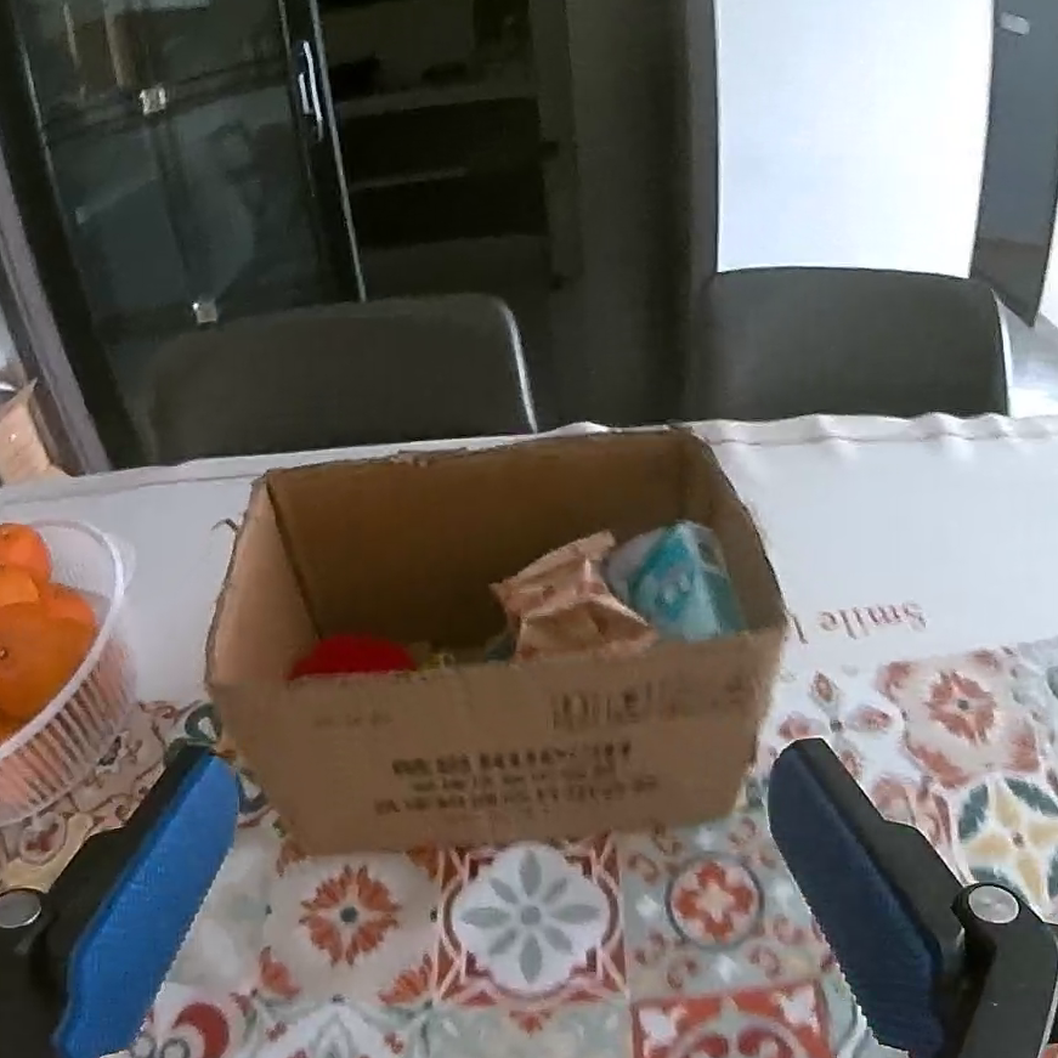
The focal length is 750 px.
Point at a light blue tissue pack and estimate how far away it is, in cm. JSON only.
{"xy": [677, 578], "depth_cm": 34.1}
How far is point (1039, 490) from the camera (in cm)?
54.9
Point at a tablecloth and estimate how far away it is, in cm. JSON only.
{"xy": [1036, 780], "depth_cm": 34.7}
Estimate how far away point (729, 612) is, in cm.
32.1
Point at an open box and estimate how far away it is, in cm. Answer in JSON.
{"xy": [502, 692], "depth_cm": 28.4}
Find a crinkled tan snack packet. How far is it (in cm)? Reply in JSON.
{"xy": [570, 606], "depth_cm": 33.4}
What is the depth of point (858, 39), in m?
1.05
